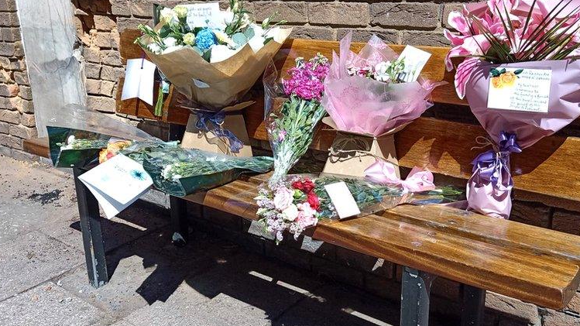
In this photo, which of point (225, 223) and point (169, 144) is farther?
point (225, 223)

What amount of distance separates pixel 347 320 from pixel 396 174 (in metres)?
0.87

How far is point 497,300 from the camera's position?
2.47 meters

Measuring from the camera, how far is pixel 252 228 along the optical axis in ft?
10.9

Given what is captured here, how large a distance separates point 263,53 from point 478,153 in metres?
1.03

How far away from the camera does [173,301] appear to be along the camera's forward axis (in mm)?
2889

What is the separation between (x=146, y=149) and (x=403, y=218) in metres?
1.30

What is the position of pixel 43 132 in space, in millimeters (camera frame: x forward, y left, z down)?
(4871, 2209, -279)

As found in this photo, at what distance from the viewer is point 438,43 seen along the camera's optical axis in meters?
2.39

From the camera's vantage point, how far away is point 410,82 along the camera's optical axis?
2.07m

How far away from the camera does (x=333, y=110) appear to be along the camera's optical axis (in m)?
2.20

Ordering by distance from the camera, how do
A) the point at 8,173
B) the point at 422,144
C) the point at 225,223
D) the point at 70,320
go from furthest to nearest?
the point at 8,173 > the point at 225,223 > the point at 70,320 > the point at 422,144

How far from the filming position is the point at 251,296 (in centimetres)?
292

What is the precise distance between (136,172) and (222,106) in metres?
0.56

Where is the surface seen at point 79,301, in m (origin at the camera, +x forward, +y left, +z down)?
(2.90, 1.12, 0.74)

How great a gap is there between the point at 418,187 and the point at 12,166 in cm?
415

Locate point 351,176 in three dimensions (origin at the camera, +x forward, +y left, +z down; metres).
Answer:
(2.26, -0.26, 0.06)

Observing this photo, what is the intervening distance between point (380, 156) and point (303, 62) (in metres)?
0.61

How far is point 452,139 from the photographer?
2213 millimetres

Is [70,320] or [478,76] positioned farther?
[70,320]

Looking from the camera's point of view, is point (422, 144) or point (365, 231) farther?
point (422, 144)

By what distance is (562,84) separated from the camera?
5.66 feet

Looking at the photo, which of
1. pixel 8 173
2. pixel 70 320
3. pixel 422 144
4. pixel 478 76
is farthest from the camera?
pixel 8 173
